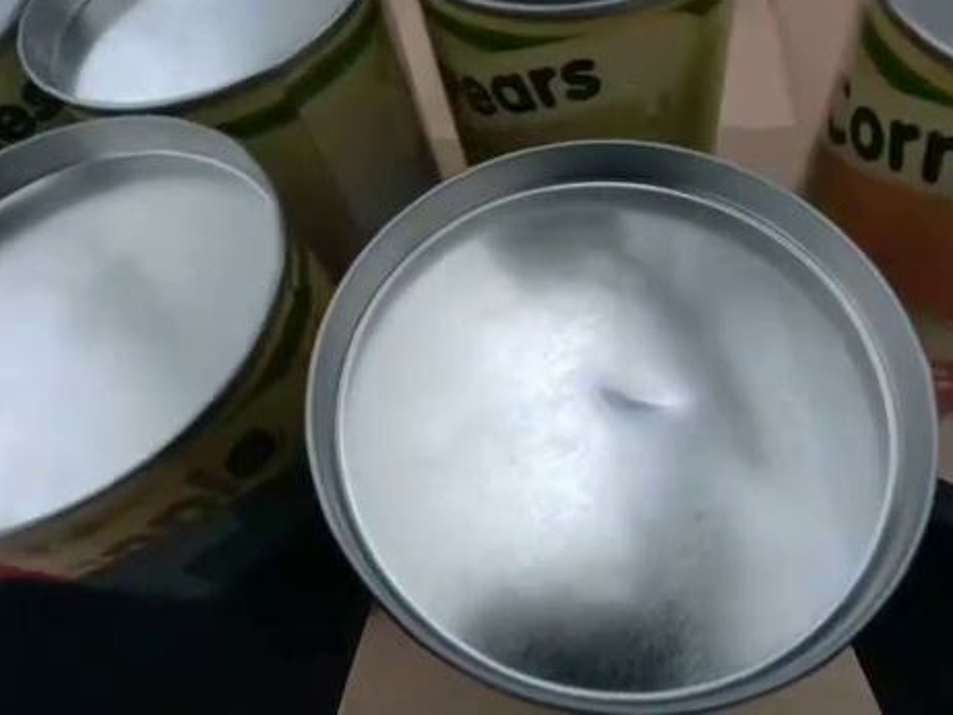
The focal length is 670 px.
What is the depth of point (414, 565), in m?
0.07
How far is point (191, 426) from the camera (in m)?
0.08
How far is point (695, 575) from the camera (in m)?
0.07
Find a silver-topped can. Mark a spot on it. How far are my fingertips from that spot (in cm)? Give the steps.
Where the fingertips would meet: pixel (610, 466), depth ≈ 11.0 cm
Silver-topped can: pixel (619, 418), depth ≈ 8.1 cm
Ahead = object depth − fingertip depth = 8.1 − 11.0 = -2.9 cm
Right of the fingertips ≈ -0.2 cm
Down from the fingertips ≈ -1.1 cm
Total distance = √(ahead² + right² + down²) = √((-2.9)² + (-0.2)² + (-1.1)²) = 3.1 cm
